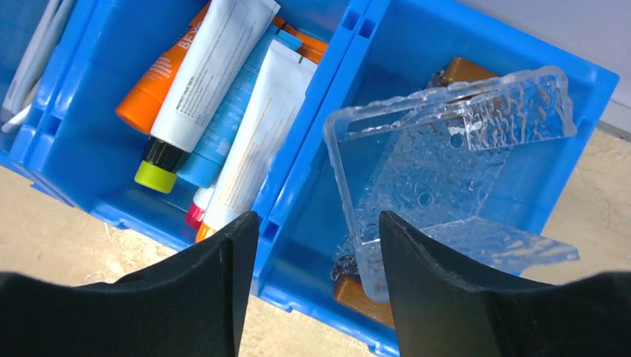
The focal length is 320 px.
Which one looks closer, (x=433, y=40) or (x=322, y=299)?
(x=433, y=40)

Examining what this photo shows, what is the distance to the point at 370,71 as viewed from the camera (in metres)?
0.284

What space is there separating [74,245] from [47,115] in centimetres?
17.4

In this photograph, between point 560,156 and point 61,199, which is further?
point 61,199

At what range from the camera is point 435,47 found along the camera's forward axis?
0.715 ft

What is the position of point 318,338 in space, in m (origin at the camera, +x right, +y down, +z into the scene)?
(-0.003, 0.149, 0.312)

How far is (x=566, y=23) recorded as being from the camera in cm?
26.8

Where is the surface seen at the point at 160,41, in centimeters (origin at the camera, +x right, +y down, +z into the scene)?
(-12.3, -10.9, 24.5)

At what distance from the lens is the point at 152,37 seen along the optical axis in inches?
9.35

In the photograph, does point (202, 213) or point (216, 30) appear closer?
point (216, 30)

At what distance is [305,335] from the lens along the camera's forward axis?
1.023ft

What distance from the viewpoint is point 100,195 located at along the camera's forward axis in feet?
0.853

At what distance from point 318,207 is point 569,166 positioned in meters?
0.191

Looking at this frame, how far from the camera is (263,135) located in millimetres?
249

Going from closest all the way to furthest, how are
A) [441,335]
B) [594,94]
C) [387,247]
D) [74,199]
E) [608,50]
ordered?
1. [441,335]
2. [387,247]
3. [594,94]
4. [74,199]
5. [608,50]

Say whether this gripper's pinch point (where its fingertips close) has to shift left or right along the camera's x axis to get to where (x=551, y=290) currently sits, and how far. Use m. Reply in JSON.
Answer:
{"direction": "right", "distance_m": 0.031}

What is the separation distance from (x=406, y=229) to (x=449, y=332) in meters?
0.049

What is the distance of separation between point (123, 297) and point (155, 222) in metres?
0.241

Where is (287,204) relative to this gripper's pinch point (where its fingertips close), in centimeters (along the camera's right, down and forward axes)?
(-1.9, -0.3, 4.7)

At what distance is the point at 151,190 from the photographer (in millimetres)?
309

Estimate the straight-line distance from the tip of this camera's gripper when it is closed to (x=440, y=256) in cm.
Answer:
7.0

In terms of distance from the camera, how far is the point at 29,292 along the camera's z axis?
3.6 centimetres

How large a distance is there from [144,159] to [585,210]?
382 millimetres

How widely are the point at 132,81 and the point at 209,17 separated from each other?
7.4 cm

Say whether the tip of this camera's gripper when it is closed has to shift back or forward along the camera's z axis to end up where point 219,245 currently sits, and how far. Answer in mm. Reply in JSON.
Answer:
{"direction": "back", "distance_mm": 50}

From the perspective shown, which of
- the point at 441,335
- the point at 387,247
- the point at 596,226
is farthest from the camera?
the point at 596,226

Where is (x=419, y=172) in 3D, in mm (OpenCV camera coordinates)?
(71, -8, 235)
